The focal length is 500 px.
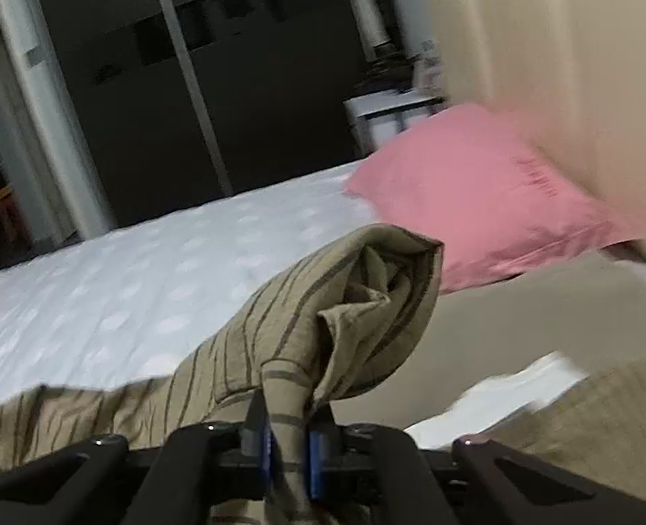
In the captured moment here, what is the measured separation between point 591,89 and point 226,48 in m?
1.849

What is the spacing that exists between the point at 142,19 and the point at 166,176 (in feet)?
2.676

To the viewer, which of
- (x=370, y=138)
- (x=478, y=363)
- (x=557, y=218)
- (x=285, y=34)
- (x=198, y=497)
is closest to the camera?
(x=198, y=497)

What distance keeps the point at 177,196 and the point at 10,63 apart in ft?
6.499

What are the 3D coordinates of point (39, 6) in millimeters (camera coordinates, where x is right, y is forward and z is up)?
(-1434, 2109, 1348)

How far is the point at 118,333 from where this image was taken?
1.034 meters

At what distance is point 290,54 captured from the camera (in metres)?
2.272

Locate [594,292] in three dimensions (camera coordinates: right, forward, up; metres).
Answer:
(0.369, 0.625, -0.037)

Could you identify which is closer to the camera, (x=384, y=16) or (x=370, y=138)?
(x=370, y=138)

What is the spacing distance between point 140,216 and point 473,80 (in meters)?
1.811

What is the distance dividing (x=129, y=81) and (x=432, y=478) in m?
2.579

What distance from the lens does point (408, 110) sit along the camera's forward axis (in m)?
1.733

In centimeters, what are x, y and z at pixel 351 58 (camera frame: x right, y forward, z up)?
(14.3, 229.0, 96.3)

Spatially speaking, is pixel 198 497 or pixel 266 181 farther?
pixel 266 181

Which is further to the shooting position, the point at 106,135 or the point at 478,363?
the point at 106,135

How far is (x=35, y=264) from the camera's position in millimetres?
1671

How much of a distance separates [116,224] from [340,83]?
135.3 cm

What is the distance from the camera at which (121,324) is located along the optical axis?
1.068 meters

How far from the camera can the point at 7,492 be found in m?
0.062

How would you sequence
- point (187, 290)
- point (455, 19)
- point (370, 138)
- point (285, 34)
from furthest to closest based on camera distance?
point (285, 34), point (370, 138), point (455, 19), point (187, 290)

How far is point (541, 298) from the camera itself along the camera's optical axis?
641 mm

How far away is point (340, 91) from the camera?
2.341 m

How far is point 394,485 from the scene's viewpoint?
0.073 m
